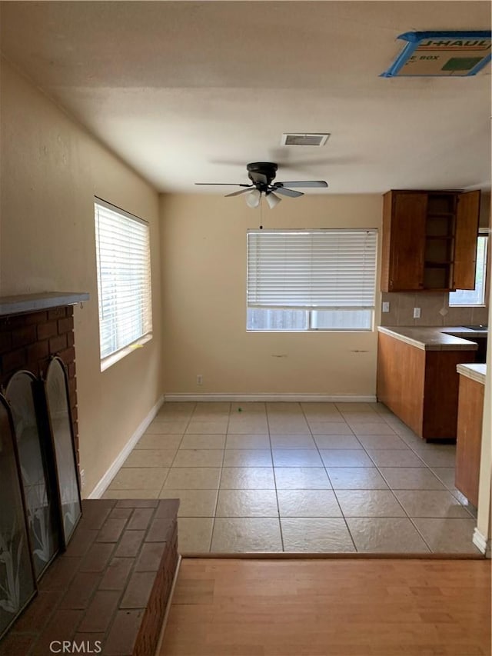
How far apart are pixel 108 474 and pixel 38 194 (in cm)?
203

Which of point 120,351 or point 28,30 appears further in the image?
point 120,351

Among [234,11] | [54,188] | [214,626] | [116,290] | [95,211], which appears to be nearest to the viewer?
[234,11]

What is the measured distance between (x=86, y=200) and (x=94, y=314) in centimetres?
74

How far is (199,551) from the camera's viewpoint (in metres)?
2.27

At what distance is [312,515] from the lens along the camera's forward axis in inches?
103

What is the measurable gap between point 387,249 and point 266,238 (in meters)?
1.40

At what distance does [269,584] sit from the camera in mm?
2012

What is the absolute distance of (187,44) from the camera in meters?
1.61

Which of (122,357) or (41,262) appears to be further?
(122,357)

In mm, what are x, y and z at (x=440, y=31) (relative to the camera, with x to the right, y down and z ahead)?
(718, -1090, 1497)

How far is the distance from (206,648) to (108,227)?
2683 mm

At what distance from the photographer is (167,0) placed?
4.45 feet

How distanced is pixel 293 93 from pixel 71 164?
51.7 inches

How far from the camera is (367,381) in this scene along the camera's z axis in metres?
5.02

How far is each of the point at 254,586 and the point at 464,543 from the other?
127cm

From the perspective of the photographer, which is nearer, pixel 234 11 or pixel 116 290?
pixel 234 11

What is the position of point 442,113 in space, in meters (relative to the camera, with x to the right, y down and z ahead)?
(1.12, -1.22, 2.31)

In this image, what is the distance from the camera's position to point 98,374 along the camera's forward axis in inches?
111

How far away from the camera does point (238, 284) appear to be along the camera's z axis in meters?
4.90

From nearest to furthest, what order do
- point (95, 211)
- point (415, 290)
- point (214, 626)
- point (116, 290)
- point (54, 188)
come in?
1. point (214, 626)
2. point (54, 188)
3. point (95, 211)
4. point (116, 290)
5. point (415, 290)

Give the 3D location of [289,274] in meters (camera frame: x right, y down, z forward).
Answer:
(0.52, -0.65, 4.91)

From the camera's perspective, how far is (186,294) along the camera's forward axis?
492cm
